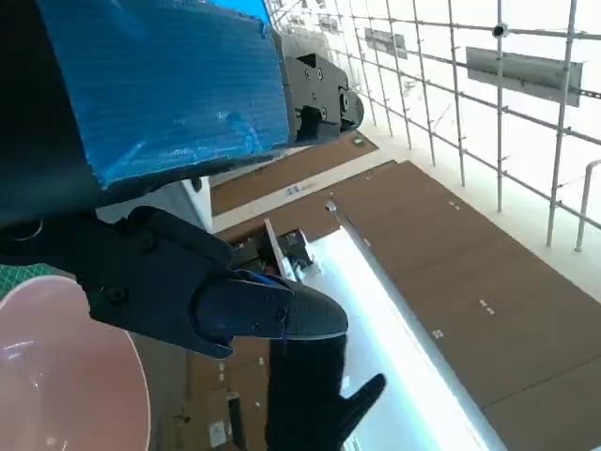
Query: Is pixel (333,45) farther from the camera than pixel (566,72)? Write 1 for yes and 0 for no.
Result: 1
Query: Taking 5 m as the threshold, is pixel (214,389) beyond it from the camera? Write 1 for yes and 0 for no.
Result: 0
Query: Of pixel (565,151) and pixel (257,414), which has the smaller depth?
Result: pixel (257,414)
Query: Give me the range from the camera to pixel (385,283). Answer in meters. A rough figure will do. Number only.
Result: 2.5
Query: How far is pixel (509,256) from where the picture was taken (meters)? A rough figure will do. Number only.
Result: 2.3
